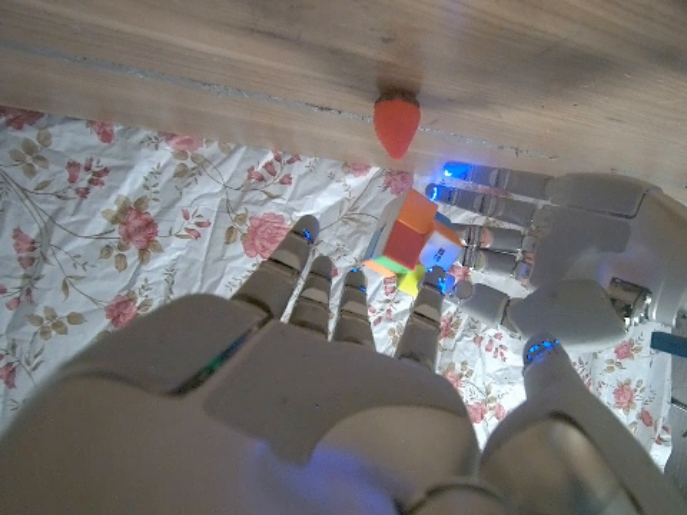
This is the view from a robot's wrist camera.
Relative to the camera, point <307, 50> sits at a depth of 23.1 centimetres.
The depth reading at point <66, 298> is 57.1 centimetres.
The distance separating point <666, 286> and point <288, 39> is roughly 27.1 centimetres.
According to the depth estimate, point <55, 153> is 55.1 centimetres from the camera.
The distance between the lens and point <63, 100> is 45.0 centimetres.
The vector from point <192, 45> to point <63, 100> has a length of 30.2 centimetres.
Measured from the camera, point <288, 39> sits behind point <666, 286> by 6.2 centimetres.
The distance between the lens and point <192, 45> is 25.1 centimetres.
